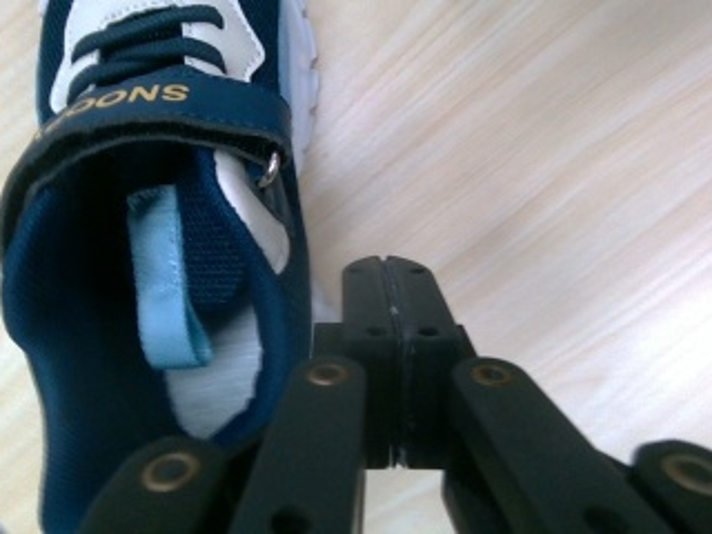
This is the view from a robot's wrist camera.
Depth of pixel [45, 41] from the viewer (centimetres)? about 17.8 centimetres
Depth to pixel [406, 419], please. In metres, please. about 0.085 metres
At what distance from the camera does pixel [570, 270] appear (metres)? about 0.200 metres
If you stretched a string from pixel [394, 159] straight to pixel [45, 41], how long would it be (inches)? about 5.6 inches
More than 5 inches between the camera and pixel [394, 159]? yes
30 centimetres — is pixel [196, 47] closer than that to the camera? yes
